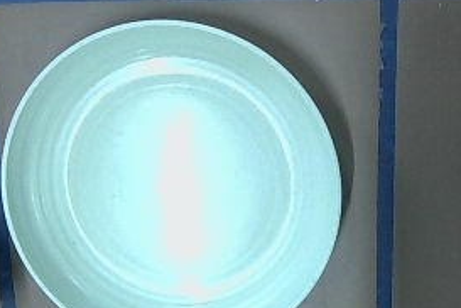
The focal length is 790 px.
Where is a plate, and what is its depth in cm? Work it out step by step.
Position in the image: (171, 190)
Endpoints: (2, 187), (340, 187)
Span in pixels = 340 − 2 = 338 px
Actual span ≈ 19.5 cm
Distance from the camera = focal length × actual span ÷ span in pixels = 790 × 19.5 ÷ 338 = 45.6 cm
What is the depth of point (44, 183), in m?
0.468
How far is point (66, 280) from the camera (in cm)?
47.6
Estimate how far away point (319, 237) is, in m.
0.458
